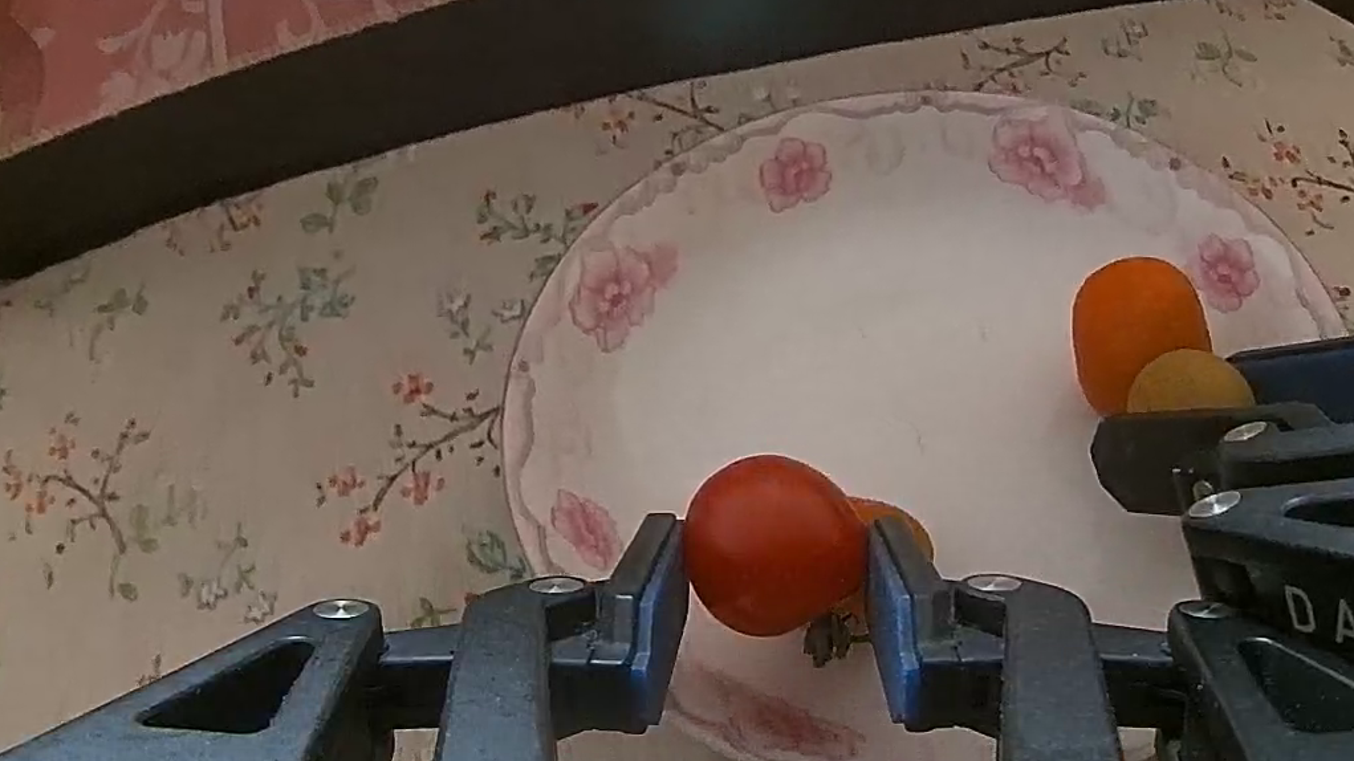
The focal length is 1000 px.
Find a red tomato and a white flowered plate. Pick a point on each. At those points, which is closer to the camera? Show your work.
Red tomato: pixel (773, 542), depth ≈ 14.1 cm
White flowered plate: pixel (788, 211), depth ≈ 25.8 cm
Comparison: 14.1 < 25.8
Closer: red tomato
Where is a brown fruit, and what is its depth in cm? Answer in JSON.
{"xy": [1186, 381], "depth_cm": 17.4}
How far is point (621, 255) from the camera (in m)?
0.236
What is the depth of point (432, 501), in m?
0.220
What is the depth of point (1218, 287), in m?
0.225
